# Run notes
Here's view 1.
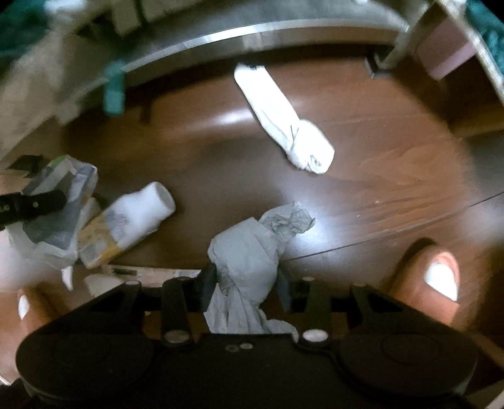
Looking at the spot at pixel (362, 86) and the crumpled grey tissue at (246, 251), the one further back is the spot at pixel (362, 86).
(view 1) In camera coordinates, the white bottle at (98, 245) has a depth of 21.7 centimetres.
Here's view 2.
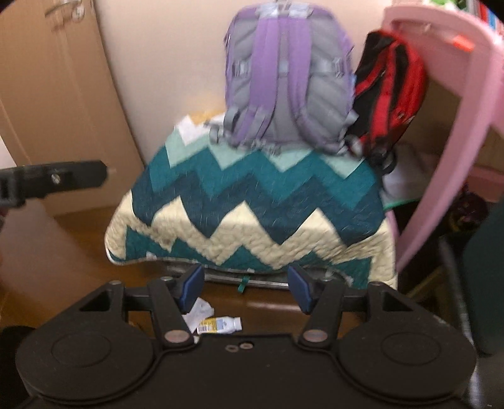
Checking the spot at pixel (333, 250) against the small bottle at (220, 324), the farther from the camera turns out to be the small bottle at (220, 324).
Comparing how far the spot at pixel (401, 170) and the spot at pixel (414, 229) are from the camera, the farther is the spot at pixel (401, 170).
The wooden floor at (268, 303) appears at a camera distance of 70.2 centimetres.
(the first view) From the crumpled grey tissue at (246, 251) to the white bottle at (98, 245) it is 18.3 centimetres.
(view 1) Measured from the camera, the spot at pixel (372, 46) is 20.3 centimetres away.
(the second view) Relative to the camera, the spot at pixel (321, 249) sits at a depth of 45.6 centimetres.
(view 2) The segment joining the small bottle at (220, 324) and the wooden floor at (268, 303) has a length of 16.7 centimetres.
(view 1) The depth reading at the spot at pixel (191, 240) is 25.8 centimetres.
